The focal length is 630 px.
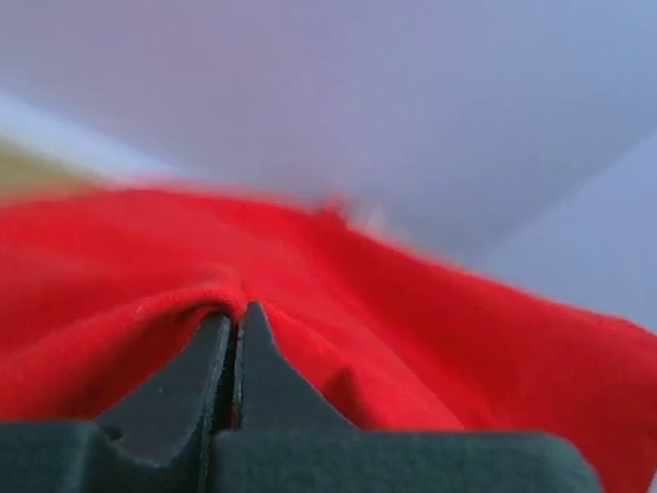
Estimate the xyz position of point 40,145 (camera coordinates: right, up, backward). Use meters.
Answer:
(-0.329, 0.116, -0.686)

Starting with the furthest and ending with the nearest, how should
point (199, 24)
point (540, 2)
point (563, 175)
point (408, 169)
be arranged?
1. point (563, 175)
2. point (408, 169)
3. point (540, 2)
4. point (199, 24)

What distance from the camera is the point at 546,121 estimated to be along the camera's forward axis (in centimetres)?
91.3

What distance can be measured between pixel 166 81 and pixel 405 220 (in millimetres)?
469

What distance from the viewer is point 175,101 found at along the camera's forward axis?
2.400ft

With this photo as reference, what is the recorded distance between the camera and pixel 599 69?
0.856 m

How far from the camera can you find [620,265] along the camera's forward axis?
0.965 meters

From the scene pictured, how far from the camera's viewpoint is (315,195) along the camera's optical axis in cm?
92.7

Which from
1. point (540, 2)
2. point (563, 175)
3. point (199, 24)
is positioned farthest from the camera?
point (563, 175)

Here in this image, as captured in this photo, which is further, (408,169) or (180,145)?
(408,169)

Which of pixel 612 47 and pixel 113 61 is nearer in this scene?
pixel 113 61

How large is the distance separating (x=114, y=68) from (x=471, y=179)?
0.553 metres

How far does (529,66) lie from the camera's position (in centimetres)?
82.1

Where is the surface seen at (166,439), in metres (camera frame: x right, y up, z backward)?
(-0.019, -0.022, -0.070)

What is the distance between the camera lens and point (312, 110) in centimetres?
79.3

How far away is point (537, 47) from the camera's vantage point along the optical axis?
2.622ft

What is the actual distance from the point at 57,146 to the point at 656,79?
79.3 cm

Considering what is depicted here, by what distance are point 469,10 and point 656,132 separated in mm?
422

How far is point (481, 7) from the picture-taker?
730 millimetres

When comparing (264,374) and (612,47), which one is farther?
(612,47)

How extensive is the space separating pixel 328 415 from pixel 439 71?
760 millimetres

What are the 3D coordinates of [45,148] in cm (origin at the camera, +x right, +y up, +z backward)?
(-32.3, 11.2, -68.7)

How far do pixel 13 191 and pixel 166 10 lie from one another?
9.71 inches
